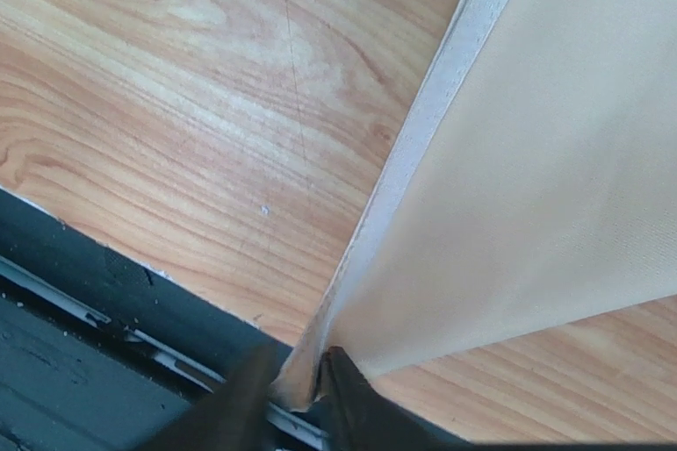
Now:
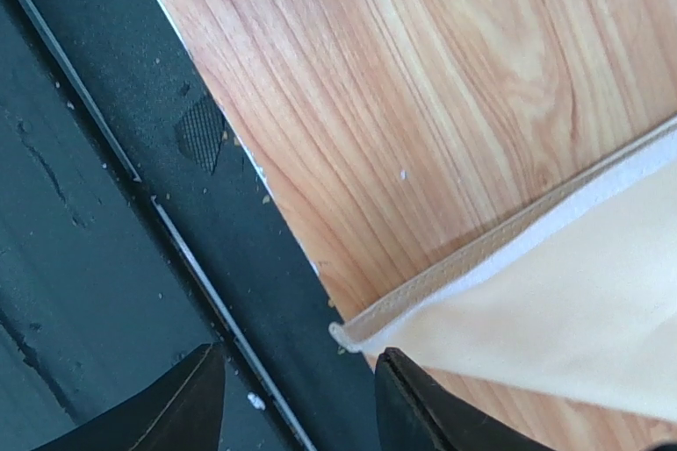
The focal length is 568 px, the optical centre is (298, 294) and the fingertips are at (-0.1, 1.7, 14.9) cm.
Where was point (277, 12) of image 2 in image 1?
[89, 150]
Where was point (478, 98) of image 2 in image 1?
[277, 107]
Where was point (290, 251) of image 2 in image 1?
[231, 320]
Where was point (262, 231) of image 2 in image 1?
[209, 312]
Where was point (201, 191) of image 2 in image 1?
[154, 303]
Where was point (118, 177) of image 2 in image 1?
[79, 335]
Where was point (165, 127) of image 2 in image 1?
[101, 272]
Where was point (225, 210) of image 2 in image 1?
[178, 308]
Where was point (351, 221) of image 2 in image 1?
[254, 272]
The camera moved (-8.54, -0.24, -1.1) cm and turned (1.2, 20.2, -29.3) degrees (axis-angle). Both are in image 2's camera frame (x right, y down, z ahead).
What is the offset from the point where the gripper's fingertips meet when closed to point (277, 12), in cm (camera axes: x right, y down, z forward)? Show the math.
Same point in image 1: (89, 150)
Lens distortion: small
With the camera's turn undone = (89, 150) rotated by (-1.2, -20.2, 29.3) degrees = (-47, -19)
Parallax in x = -47 − 277 = -324 px
Pixels from centre = -47 − 298 = -345 px
Depth = (focal length × move right − pixels from centre × move ahead) / parallax = (568 × (-8.54) − (-345) × (-1.1)) / (-324) = (-4850.72 − 379.5) / (-324) = -5230.22 / (-324) = 16.1 cm
Right of the camera = (x − centre x) × depth / focal length = (277 − 298) × 16.1 / 568 = -0.6 cm
Down from the camera = (y − centre y) × depth / focal length = (12 − 294) × 16.1 / 568 = -8.0 cm
From the fingertips = (right, down, depth) − fingertips = (-0.6, -8.0, 16.1) − (-0.1, 1.7, 14.9) = (-0.5, -9.7, 1.2) cm
Would closing now pinch that exact spot? no
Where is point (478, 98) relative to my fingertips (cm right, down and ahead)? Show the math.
Same point in image 1: (277, 107)
Lens distortion: small
With the camera's turn undone = (277, 107) rotated by (-1.2, -20.2, 29.3) degrees = (175, 74)
Parallax in x = 175 − 478 = -303 px
Pixels from centre = 175 − 298 = -123 px
Depth = (focal length × move right − pixels from centre × move ahead) / parallax = (568 × (-8.54) − (-123) × (-1.1)) / (-303) = (-4850.72 − 135.3) / (-303) = -4986.02 / (-303) = 16.5 cm
Right of the camera = (x − centre x) × depth / focal length = (478 − 298) × 16.5 / 568 = 5.2 cm
Down from the camera = (y − centre y) × depth / focal length = (98 − 294) × 16.5 / 568 = -5.7 cm
From the fingertips = (right, down, depth) − fingertips = (5.2, -5.7, 16.5) − (-0.1, 1.7, 14.9) = (5.3, -7.4, 1.6) cm
Would closing now pinch that exact spot? no
